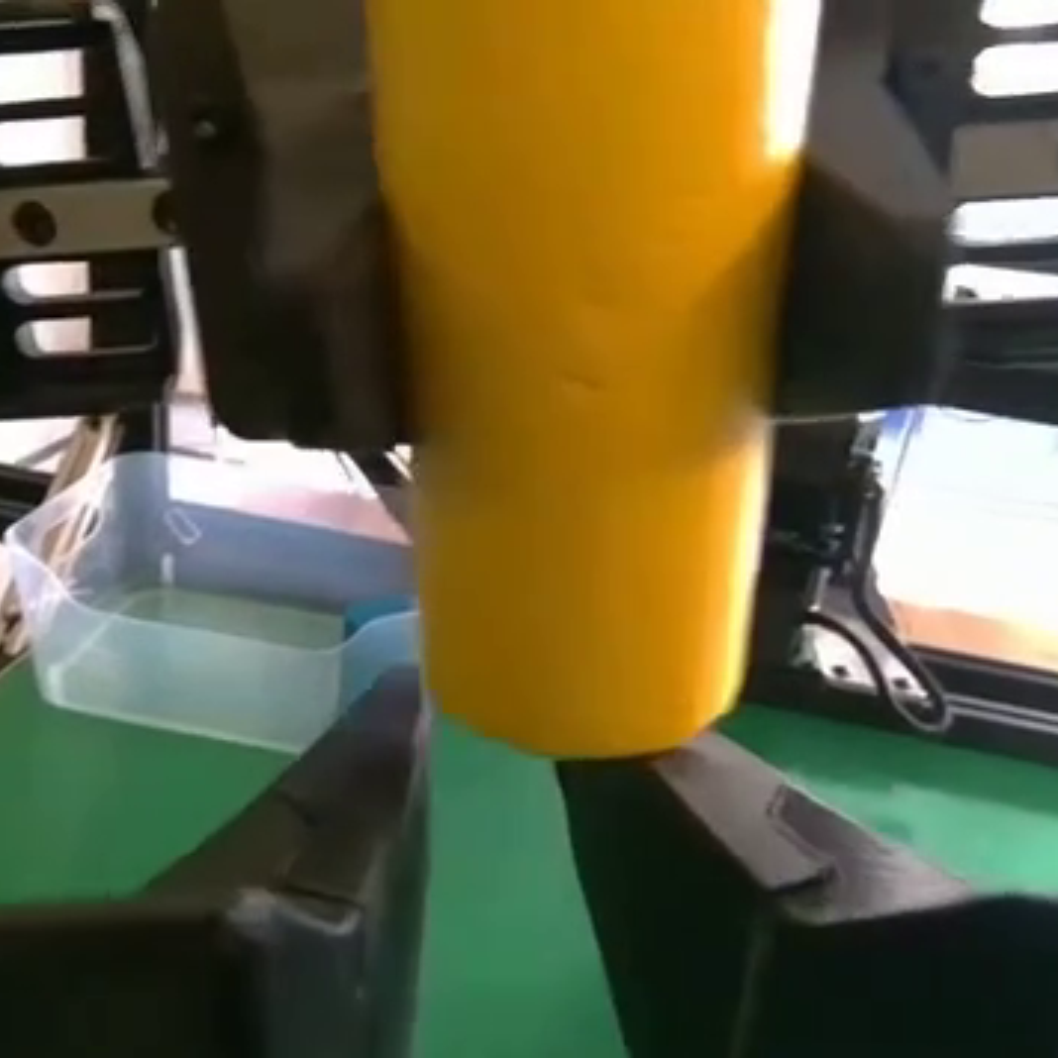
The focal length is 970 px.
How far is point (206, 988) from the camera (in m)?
0.04
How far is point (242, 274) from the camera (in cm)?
11.4
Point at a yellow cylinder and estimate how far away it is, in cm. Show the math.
Pixel: (589, 387)
Edge pixels: (417, 378), (768, 378)
Apparent span = 768 - 417 = 351 px
Physical span ≈ 2.6 cm
Distance from the camera = focal length × physical span / apparent span = 970 × 2.6 / 351 = 7.2 cm
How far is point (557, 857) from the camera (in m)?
0.38
